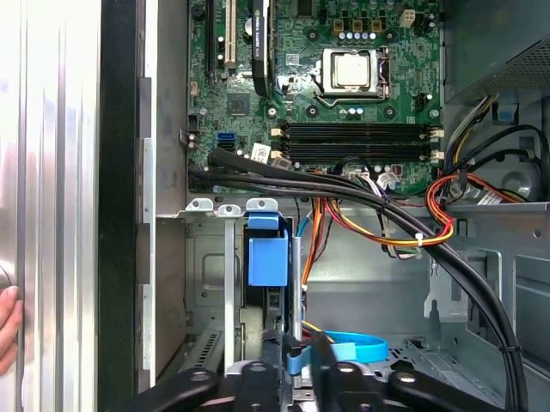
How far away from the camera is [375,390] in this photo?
95 millimetres

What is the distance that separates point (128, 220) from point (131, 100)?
2.35 inches

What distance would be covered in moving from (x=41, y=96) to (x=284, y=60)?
25.1cm

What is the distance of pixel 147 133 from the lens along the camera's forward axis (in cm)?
17.5

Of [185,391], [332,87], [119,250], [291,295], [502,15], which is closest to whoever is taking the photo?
[185,391]

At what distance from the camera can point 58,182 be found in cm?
34.3

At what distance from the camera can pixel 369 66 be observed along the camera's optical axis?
325 millimetres

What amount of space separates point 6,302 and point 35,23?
0.28m

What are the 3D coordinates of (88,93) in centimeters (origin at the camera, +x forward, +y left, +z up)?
(34.5, 19.1, 11.9)

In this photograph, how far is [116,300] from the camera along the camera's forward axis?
16.7 centimetres

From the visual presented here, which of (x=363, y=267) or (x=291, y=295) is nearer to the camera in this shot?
(x=291, y=295)

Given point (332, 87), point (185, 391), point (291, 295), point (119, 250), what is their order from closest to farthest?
point (185, 391)
point (119, 250)
point (291, 295)
point (332, 87)

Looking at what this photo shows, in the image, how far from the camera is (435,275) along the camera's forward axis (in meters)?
0.28

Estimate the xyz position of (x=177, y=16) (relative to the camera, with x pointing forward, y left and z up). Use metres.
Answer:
(0.293, 0.085, 0.169)

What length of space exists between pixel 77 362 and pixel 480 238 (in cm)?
39.3

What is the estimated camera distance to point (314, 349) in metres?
0.13

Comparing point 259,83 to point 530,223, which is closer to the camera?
point 530,223

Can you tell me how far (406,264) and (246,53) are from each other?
262 millimetres

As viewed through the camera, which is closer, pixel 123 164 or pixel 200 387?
pixel 200 387

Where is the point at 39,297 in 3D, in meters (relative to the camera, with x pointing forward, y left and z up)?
(0.341, 0.238, -0.088)

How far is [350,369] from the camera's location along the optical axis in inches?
4.19

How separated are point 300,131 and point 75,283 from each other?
271mm

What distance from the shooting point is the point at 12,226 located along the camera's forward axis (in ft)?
1.12
